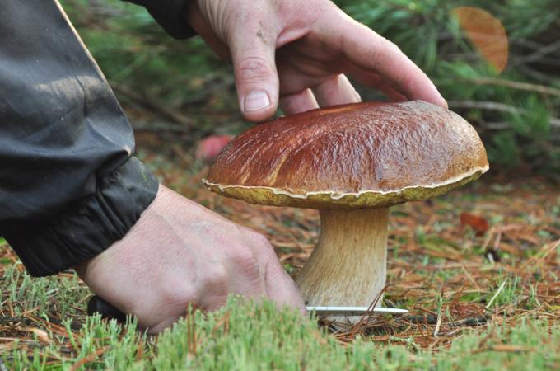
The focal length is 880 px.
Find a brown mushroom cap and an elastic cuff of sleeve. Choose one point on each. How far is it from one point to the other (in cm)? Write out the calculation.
Brown mushroom cap: at (352, 157), depth ≈ 49.2 cm
Elastic cuff of sleeve: at (89, 222), depth ≈ 46.9 cm
Offset across the image ≈ 14.7 cm
Depth offset = 49.2 − 46.9 = 2.3 cm
Straight-line distance = √(offset across the image² + depth offset²) = √(14.7² + 2.3²) = 14.9 cm
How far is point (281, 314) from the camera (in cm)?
44.4
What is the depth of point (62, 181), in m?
0.45
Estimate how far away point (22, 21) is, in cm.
45.7
